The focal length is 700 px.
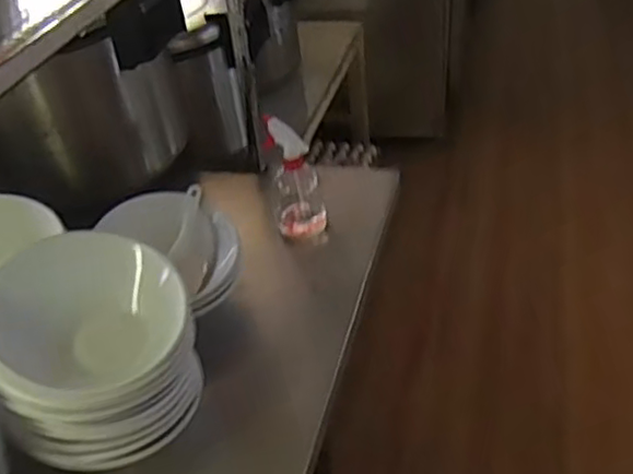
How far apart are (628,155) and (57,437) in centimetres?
192.6

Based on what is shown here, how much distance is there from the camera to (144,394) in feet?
2.38

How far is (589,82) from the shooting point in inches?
94.20

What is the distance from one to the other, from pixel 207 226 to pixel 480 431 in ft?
2.89

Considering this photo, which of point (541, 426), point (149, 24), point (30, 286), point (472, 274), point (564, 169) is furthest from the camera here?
point (564, 169)

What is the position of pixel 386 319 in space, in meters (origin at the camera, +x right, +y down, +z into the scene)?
(0.184, 0.217, 1.834)

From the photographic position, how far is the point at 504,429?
5.105 ft

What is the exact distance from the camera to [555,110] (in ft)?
7.74

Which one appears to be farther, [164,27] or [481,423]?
[481,423]

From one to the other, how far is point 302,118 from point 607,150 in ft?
3.22

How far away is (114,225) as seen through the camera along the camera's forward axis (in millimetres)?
961

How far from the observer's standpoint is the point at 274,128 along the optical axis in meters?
1.03

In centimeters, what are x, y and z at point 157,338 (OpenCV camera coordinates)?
(-17.8, 11.4, 77.9)

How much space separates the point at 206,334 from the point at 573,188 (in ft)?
4.86

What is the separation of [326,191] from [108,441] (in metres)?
0.55

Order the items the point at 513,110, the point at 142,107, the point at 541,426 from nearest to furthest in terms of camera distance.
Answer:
the point at 142,107 < the point at 541,426 < the point at 513,110

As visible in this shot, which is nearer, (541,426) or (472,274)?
(541,426)

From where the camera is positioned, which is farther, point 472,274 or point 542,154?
point 542,154

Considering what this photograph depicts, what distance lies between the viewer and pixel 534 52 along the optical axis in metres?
2.44

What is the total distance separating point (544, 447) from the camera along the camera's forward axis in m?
1.51

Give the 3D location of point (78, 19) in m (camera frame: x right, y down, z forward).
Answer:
(-0.241, -0.221, 0.700)

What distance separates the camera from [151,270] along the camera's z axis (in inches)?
30.70

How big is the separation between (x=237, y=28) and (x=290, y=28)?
0.73 m
